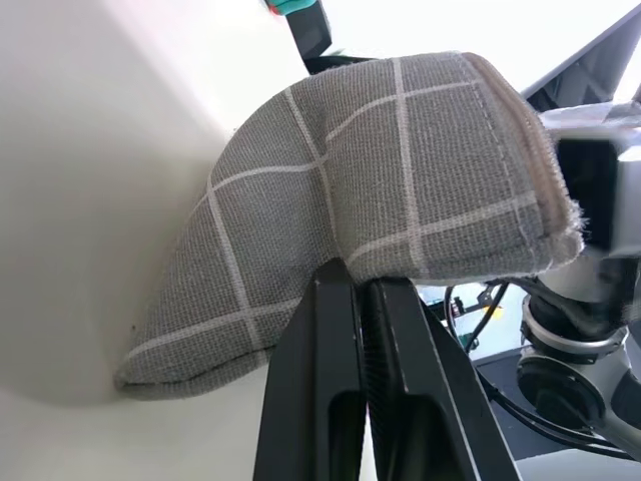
Nearer to camera: point (x=255, y=355), or point (x=409, y=369)? point (x=409, y=369)
Where along the depth axis is point (x=476, y=390), counting from the camera in centimeters? 6.3 centimeters
what is distance of point (x=271, y=279) to the camera
Measure in centimeters. 9.6 centimeters
Tell me the distance between the camera and point (x=367, y=142). Measure in centimeters. 10.0 centimeters
Not the pixel distance, the real one: how far is point (x=388, y=69) from point (x=206, y=207) in centimeters? 6.4 centimeters
